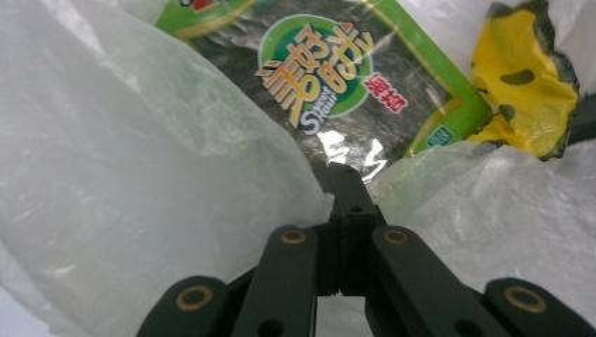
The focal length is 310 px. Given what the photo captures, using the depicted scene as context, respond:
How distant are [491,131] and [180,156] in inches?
6.06

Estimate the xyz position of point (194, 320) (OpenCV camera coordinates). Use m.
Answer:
(-0.018, 0.026, 0.052)

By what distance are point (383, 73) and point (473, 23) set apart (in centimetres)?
7.6

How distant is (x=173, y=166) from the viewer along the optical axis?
3.89 inches

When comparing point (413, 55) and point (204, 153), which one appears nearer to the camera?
point (204, 153)

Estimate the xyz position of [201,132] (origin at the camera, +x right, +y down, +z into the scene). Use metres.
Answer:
(-0.031, -0.012, 0.099)

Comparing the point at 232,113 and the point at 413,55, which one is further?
the point at 413,55

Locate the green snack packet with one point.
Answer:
(331, 77)

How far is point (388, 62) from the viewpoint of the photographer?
15.7cm

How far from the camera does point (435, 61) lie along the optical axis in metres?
0.162

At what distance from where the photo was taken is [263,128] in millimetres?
102

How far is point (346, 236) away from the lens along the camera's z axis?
7.6cm

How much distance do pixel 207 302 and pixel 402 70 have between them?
0.146 m

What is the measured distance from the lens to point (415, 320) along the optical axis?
0.162 ft

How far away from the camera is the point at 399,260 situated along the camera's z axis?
0.061m

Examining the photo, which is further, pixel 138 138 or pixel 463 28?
pixel 463 28

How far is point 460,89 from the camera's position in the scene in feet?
0.537

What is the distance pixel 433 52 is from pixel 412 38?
0.045 feet

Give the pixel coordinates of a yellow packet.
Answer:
(525,106)
